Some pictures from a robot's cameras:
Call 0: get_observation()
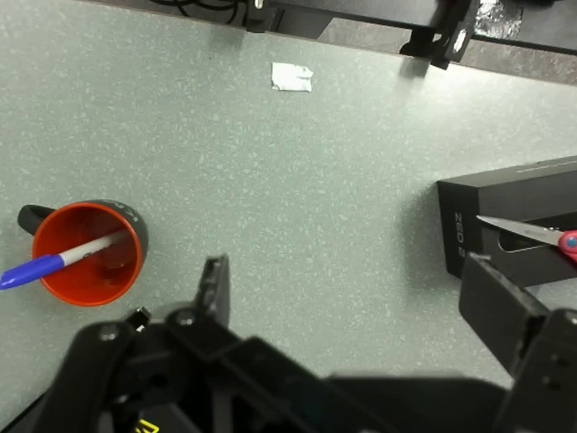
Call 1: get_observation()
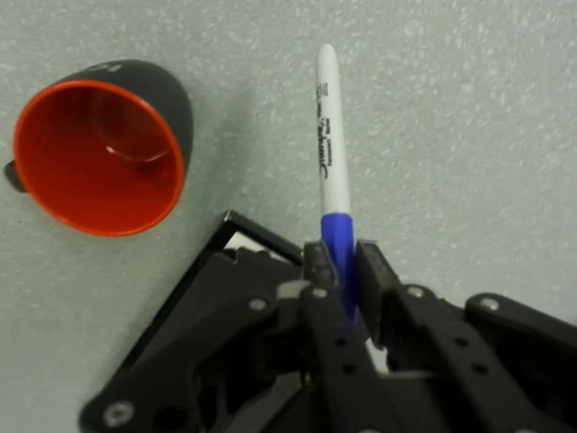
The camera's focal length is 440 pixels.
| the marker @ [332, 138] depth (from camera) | 18.7 cm. |
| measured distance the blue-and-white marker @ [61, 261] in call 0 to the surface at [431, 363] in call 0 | 40.2 cm. |
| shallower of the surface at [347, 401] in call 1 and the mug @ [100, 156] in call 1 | The surface at [347, 401] in call 1. |
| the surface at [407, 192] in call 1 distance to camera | 33.9 cm. |
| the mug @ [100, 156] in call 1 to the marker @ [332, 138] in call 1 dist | 17.3 cm. |
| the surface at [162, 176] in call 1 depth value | 29.2 cm. |
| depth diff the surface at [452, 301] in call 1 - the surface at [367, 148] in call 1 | 7.3 cm. |
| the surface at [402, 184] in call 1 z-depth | 33.6 cm. |
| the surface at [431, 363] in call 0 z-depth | 50.9 cm. |
